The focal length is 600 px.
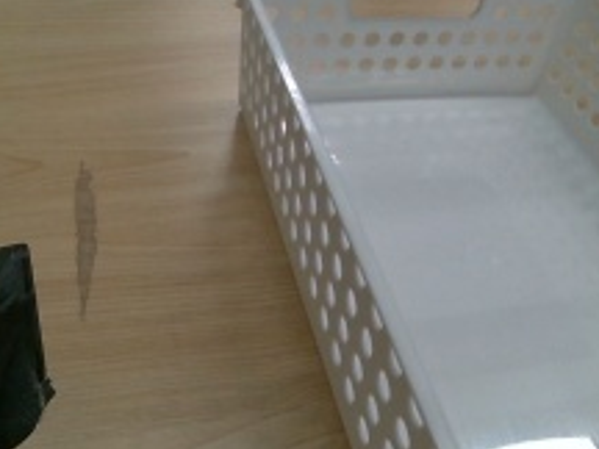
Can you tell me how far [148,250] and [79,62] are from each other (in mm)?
151

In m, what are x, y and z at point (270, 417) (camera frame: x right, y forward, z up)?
(-0.011, 0.217, -0.071)

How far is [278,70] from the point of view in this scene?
0.23 metres

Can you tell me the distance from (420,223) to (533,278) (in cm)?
5.8

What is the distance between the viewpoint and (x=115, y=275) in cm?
25.0

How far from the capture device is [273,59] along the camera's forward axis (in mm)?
235

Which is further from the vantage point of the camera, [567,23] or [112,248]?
[567,23]

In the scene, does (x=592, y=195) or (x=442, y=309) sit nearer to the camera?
(x=442, y=309)

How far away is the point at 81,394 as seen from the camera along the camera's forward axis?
0.21m

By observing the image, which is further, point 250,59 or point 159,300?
point 250,59

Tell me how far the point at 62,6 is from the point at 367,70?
204 millimetres

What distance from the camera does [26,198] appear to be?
0.27 metres

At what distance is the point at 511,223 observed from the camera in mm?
307

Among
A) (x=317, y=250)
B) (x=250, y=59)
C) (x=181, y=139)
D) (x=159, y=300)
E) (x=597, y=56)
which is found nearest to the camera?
(x=317, y=250)

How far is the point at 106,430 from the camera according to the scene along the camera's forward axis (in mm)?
204

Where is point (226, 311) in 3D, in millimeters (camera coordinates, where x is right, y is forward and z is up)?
(-31, 246, -36)

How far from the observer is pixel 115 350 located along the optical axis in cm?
22.6

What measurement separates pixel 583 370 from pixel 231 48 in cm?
27.1

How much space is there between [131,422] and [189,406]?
21 mm

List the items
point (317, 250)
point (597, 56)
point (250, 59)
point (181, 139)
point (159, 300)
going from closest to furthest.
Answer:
point (317, 250) → point (159, 300) → point (250, 59) → point (181, 139) → point (597, 56)

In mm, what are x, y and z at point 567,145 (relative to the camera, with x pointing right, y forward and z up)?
(156, 360, 46)

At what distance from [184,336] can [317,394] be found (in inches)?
2.24

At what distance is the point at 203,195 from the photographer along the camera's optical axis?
0.955ft
